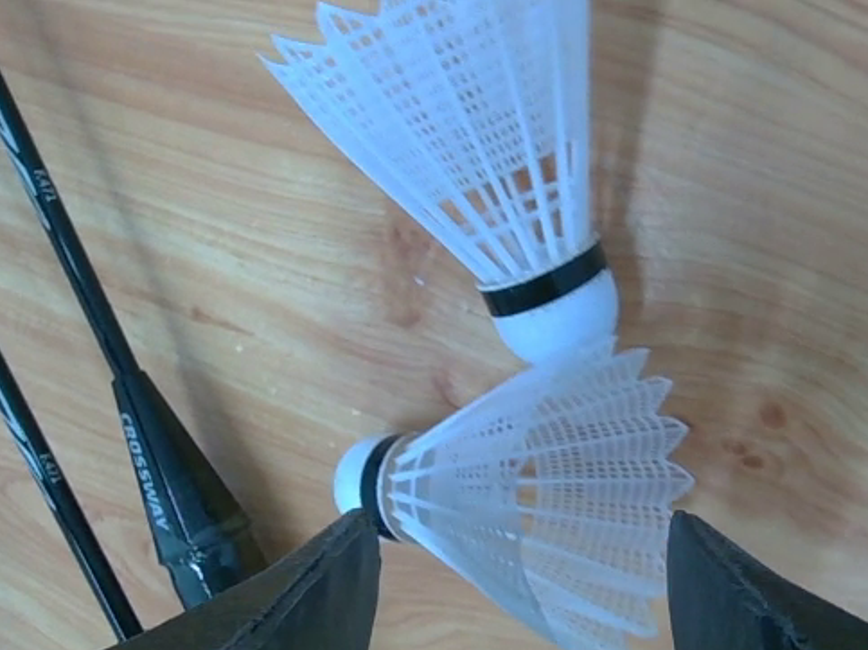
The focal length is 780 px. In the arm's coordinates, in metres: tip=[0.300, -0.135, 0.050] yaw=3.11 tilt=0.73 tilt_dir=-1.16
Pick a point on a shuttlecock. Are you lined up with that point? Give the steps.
Shuttlecock: at (532, 491)
Going straight down, the gripper lands at: (541, 507)
Gap right in the image ~ -0.003 m
Gap up in the image ~ 0.003 m
Image right, in the arm's axes = (cos(yaw), sin(yaw)) = (cos(3.11), sin(3.11)) = (-1.000, 0.032)
Image up, in the arm's axes = (-sin(yaw), cos(yaw)) = (-0.032, -1.000)
Move = gap right * image right + gap up * image up = -0.003 * (-1.000, 0.032) + 0.003 * (-0.032, -1.000) = (0.003, -0.003) m
New position = tip + move = (0.300, -0.135) + (0.003, -0.003) = (0.303, -0.138) m
Length of the move = sqrt(0.003**2 + (-0.003)**2) = 0.004 m
Lined up (within 0.02 m)? 0.004 < 0.02, so yes
